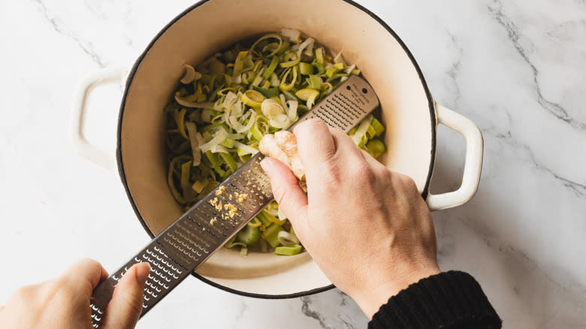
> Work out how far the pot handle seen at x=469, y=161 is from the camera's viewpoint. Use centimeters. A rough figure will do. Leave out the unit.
33
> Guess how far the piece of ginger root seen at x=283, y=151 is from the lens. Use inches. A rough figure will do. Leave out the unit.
14
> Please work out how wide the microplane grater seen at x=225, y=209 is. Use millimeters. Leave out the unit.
30
